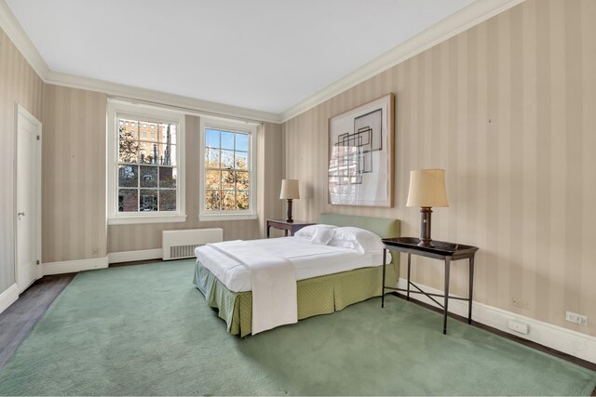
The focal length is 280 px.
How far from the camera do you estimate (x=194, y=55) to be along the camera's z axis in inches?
137

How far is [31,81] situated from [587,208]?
5840 millimetres

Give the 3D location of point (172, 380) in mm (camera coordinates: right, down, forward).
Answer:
(-776, 1130, 1727)

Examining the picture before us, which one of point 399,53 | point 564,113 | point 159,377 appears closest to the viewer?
point 159,377

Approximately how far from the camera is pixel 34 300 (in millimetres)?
3043

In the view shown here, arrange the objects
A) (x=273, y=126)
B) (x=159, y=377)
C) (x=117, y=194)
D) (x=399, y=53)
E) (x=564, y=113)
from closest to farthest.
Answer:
(x=159, y=377), (x=564, y=113), (x=399, y=53), (x=117, y=194), (x=273, y=126)

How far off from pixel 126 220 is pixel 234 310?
351cm

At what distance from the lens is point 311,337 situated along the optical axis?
2.28 meters

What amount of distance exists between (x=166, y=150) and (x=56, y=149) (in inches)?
60.7

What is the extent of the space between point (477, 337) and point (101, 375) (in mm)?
2783

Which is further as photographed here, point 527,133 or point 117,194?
point 117,194

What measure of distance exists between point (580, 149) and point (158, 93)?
5.37 metres

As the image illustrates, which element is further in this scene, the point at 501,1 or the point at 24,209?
the point at 24,209

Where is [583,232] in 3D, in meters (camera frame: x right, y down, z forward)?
(2.04, 0.25, 2.00)

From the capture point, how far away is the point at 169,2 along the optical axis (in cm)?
255

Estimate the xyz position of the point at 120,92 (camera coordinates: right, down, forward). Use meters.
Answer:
(-2.83, -1.69, 4.45)

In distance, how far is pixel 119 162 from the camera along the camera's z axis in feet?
15.6

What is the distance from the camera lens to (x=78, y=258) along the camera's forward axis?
4.23 metres

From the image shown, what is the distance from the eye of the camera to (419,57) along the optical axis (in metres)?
3.12

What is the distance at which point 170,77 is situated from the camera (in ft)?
13.6

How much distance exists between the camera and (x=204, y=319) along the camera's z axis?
2.60 m

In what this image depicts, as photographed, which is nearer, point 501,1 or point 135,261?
point 501,1

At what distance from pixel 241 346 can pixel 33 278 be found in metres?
3.43
